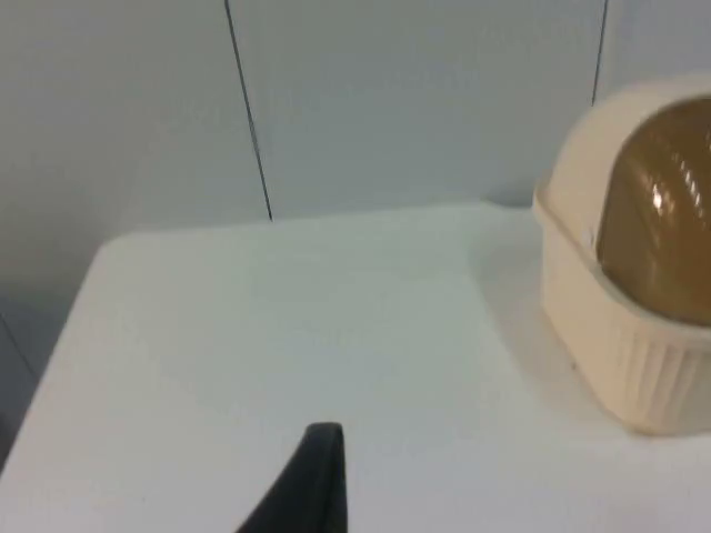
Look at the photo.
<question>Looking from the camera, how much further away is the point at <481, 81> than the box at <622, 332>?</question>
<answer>268 mm</answer>
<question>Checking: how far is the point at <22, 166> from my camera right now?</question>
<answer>815 mm</answer>
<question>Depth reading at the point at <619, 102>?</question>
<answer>530 mm</answer>
